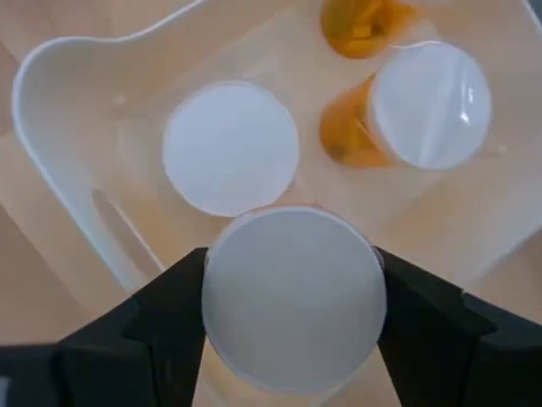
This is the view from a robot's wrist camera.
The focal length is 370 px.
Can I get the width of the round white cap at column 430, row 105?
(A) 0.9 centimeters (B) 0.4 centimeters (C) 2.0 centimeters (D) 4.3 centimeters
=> D
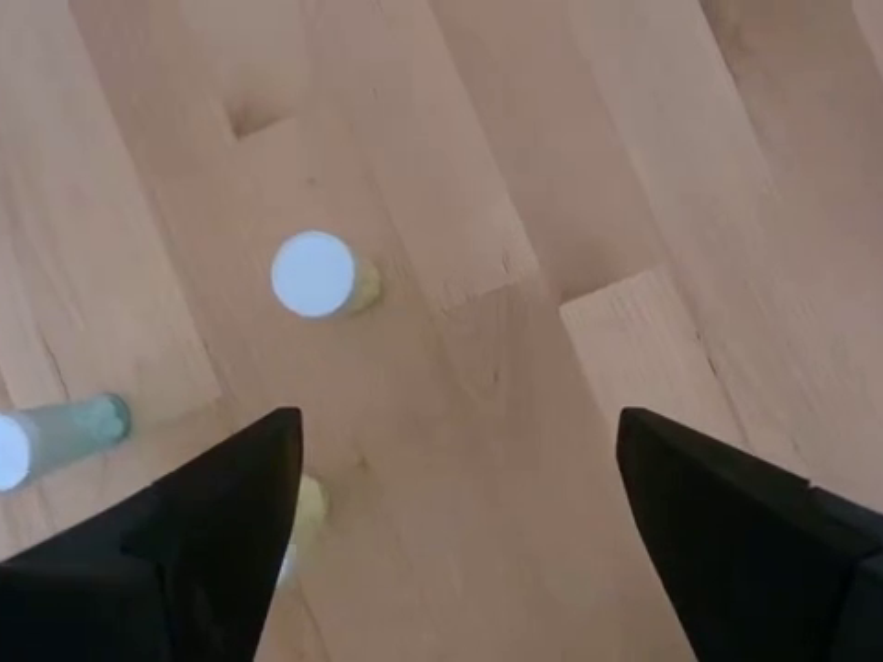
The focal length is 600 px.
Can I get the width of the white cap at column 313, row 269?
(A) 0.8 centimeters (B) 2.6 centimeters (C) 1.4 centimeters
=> B
